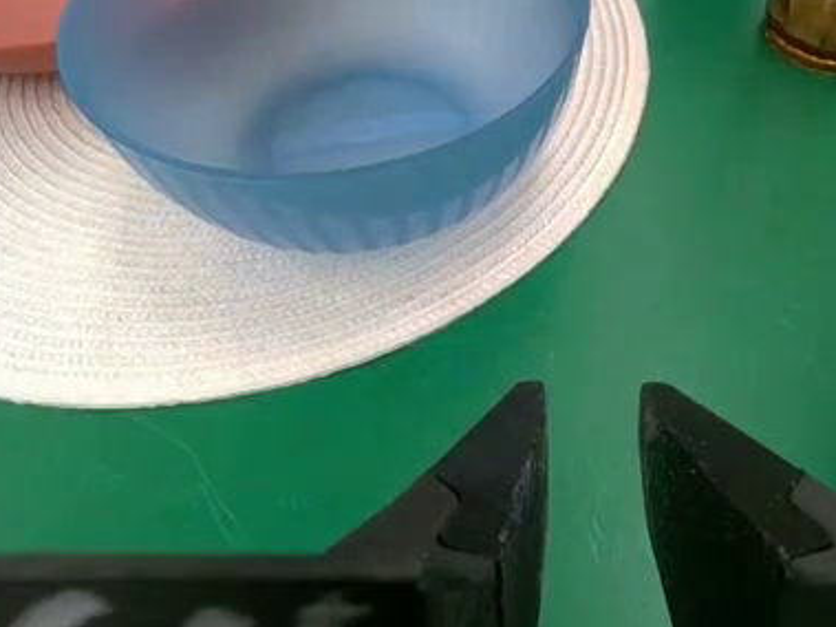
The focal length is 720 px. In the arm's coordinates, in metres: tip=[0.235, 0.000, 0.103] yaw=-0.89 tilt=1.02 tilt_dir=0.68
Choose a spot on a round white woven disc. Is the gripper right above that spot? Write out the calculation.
Round white woven disc: at (16, 270)
Going straight down, the gripper lands at: (561, 601)
Offset right in the picture ≈ -0.194 m
Offset up in the picture ≈ 0.110 m
Picture right, in the arm's axes = (cos(yaw), sin(yaw)) = (cos(-0.89), sin(-0.89)) = (0.629, -0.777)
Picture up, in the arm's axes = (-sin(yaw), cos(yaw)) = (0.777, 0.629)
Move = offset right * picture right + offset up * picture up = -0.194 * (0.629, -0.777) + 0.110 * (0.777, 0.629) = (-0.037, 0.220) m
Goal = tip + move = (0.235, 0.000) + (-0.037, 0.220) = (0.198, 0.220) m
Distance to move = sqrt((-0.037)^2 + 0.220^2) = 0.223 m
Lined up (within 0.02 m)? 0.223 >= 0.02, so no
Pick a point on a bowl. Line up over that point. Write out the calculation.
Bowl: at (320, 38)
Going straight down, the gripper lands at: (561, 601)
Offset right in the picture ≈ -0.099 m
Offset up in the picture ≈ 0.227 m
Picture right, in the arm's axes = (cos(yaw), sin(yaw)) = (cos(-0.89), sin(-0.89)) = (0.629, -0.777)
Picture up, in the arm's axes = (-sin(yaw), cos(yaw)) = (0.777, 0.629)
Move = offset right * picture right + offset up * picture up = -0.099 * (0.629, -0.777) + 0.227 * (0.777, 0.629) = (0.114, 0.220) m
Goal = tip + move = (0.235, 0.000) + (0.114, 0.220) = (0.349, 0.220) m
Distance to move = sqrt(0.114^2 + 0.220^2) = 0.248 m
Lined up already (within 0.02 m)? 0.248 >= 0.02, so no
